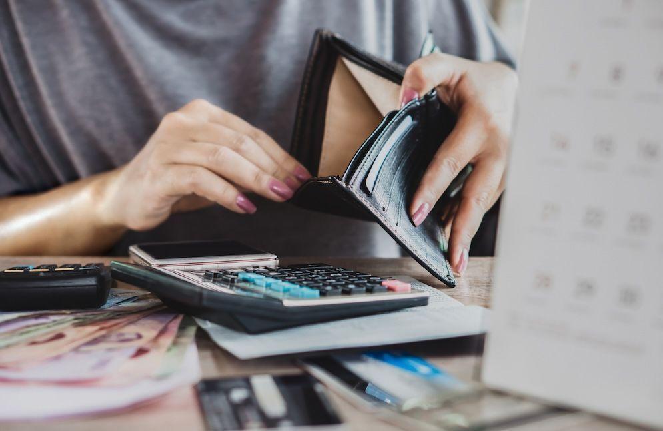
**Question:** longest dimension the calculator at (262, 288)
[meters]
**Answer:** 0.163

